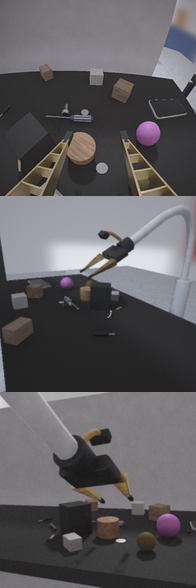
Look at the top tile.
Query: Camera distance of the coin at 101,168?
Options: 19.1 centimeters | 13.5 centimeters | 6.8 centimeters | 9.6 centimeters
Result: 19.1 centimeters
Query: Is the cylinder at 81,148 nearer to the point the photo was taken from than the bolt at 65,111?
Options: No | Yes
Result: Yes
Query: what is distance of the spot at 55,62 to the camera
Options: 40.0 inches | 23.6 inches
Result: 23.6 inches
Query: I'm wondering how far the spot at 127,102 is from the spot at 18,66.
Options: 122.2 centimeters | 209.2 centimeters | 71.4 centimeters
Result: 71.4 centimeters
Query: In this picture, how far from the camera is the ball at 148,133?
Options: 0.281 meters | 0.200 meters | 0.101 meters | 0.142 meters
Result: 0.200 meters
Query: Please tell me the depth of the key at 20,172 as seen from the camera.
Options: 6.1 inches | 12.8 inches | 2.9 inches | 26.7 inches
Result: 6.1 inches
